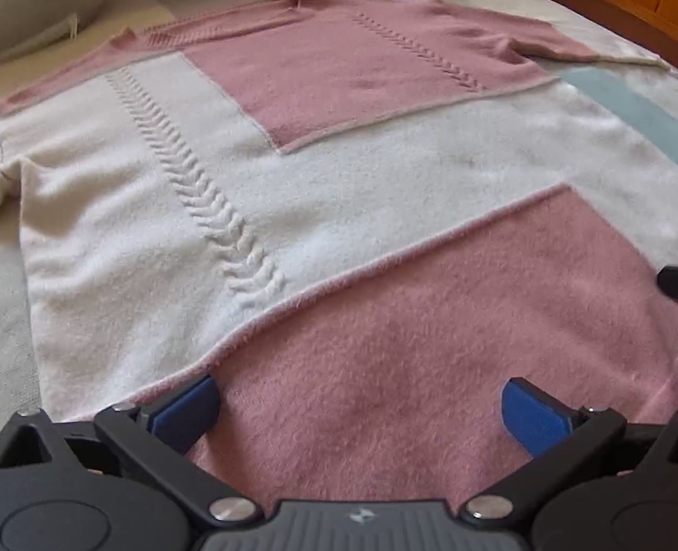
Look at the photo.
1. Which one is deeper in the image, the spot at pixel (x=158, y=443) or the spot at pixel (x=251, y=22)?
The spot at pixel (x=251, y=22)
2. So which is further, the spot at pixel (x=153, y=350) or the spot at pixel (x=110, y=227)?
The spot at pixel (x=110, y=227)
3. Looking at this photo, what's the depth of the spot at pixel (x=265, y=276)? Give it in cm. A rough figure will do. Don't use digits.
Eighteen centimetres
4. Let me know the depth of the spot at pixel (x=559, y=264). Give it in cm. A rough figure will do. Don't use digits.
Twenty centimetres
5. Is the spot at pixel (x=447, y=493) more than 32 centimetres from where the picture was taken? True or false?
False
6. Between the spot at pixel (x=153, y=350) and the spot at pixel (x=447, y=493), what's the distance? Give it in cm. A rough figure will do. Don't use digits.
Twelve centimetres
7. I want to know how far the spot at pixel (x=559, y=264) is from the spot at pixel (x=110, y=227). Give it in cm. A rough figure will do. Don't use digits.
Twenty-two centimetres
